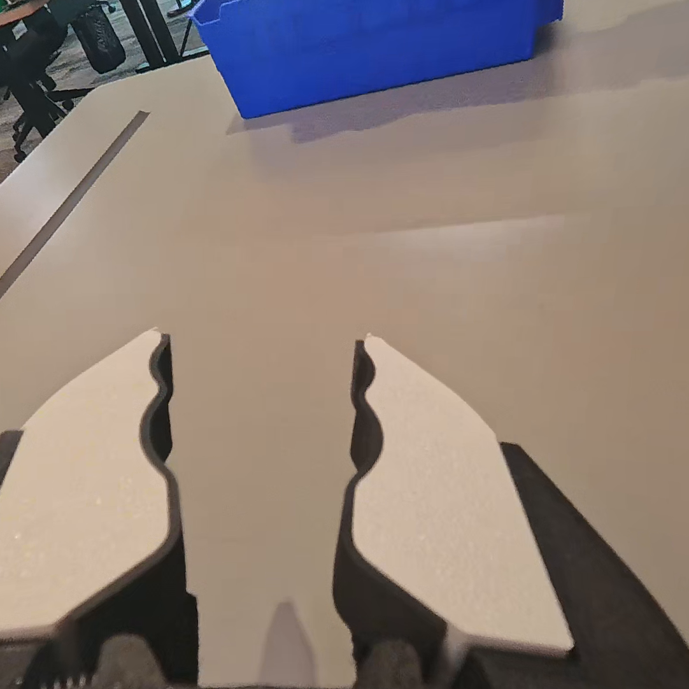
range to the spot at <444, 2> ... 43.1 cm
distance camera to the spot at <398, 578> ... 6.8 cm
camera depth of the spot at <244, 437> ... 26.2 cm
the spot at <177, 184> observed depth ... 47.6 cm
the spot at <680, 42> to the spot at <177, 184> straight line ... 40.0 cm
the spot at <680, 42> to the spot at <307, 332> depth separation ... 11.8 cm
the spot at <537, 556> depth ... 7.5 cm
